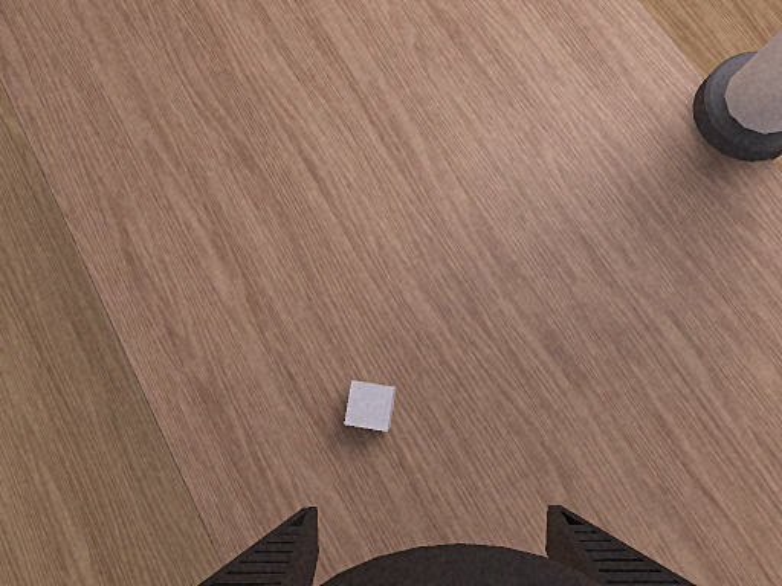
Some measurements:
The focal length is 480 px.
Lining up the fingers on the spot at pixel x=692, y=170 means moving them 0.237 meters right and 0.130 meters up.
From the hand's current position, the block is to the left.
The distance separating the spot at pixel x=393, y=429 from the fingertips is 0.235 meters.
